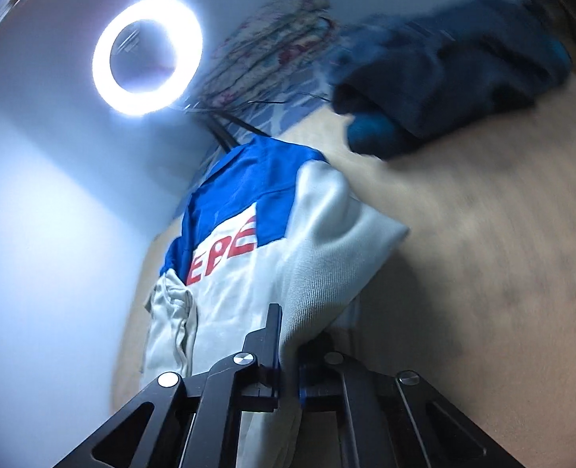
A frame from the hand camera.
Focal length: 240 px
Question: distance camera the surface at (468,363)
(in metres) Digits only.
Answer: 0.087

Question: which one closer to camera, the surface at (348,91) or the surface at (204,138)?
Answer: surface at (348,91)

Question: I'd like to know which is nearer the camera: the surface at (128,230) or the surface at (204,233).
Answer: surface at (204,233)

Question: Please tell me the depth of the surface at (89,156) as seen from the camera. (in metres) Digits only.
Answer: 0.521

